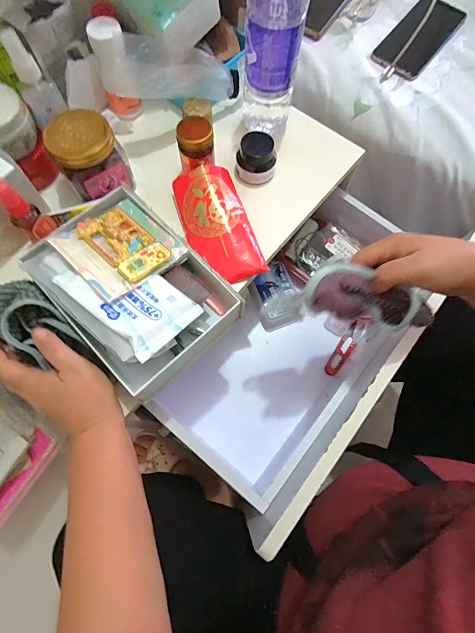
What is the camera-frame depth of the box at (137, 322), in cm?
35.5
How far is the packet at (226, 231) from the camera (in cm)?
40.7
